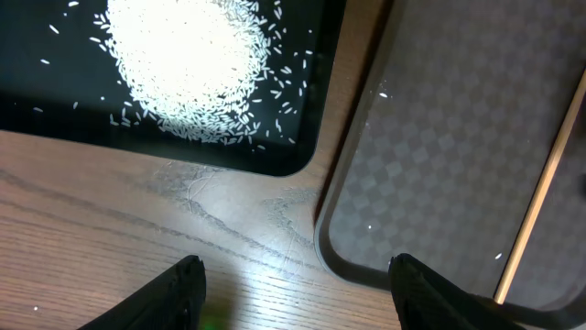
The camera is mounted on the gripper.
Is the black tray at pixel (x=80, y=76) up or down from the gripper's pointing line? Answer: Up
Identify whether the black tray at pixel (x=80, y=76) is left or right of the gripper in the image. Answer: Left
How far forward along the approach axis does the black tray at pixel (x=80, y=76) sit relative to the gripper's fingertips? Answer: 15.5 cm
